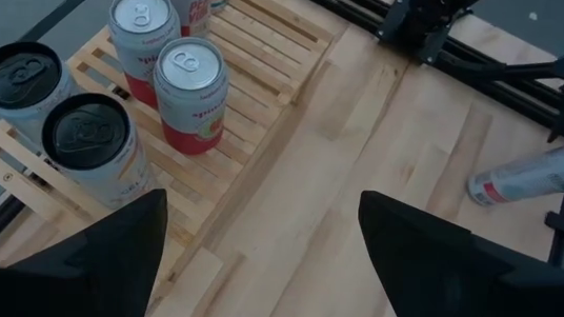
1. What tool-frame translation puts the tip on the can at (190, 72), in centimeters? Format: JSON Count left and up and forward as positive.
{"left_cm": 4.9, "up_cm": 2.0, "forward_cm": 18.7}
